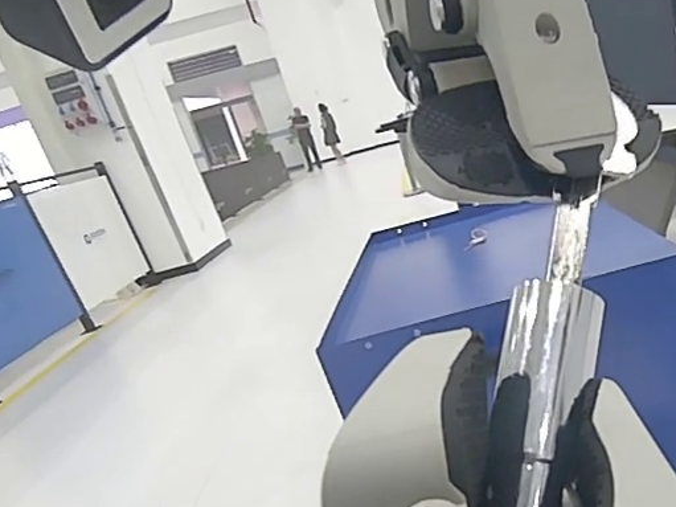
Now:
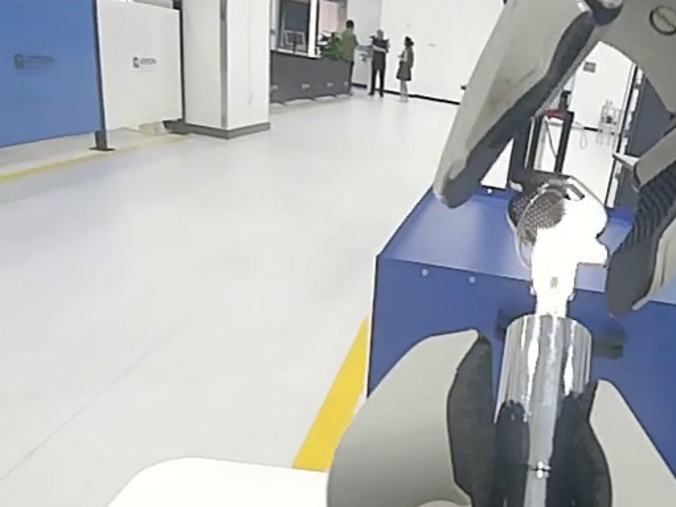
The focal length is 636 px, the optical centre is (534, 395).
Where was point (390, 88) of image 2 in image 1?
[325, 156]
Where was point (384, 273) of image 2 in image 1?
[329, 363]
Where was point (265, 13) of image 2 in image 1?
[182, 142]
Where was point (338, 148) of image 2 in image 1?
[298, 235]
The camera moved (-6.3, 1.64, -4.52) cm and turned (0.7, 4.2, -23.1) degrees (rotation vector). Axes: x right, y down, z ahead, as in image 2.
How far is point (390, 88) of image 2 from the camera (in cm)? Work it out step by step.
In image 1: (325, 156)
Lens distortion: small
Without the rotation = (325, 156) rotated by (-0.7, -4.2, 23.1) degrees = (387, 87)
Disparity in x = 387 - 390 = -3 px, too small to triangulate
Estimated depth ~ 736.5 cm
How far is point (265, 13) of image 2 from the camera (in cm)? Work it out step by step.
In image 1: (182, 142)
Lens distortion: too large to triangulate
Estimated depth ~ 566.3 cm
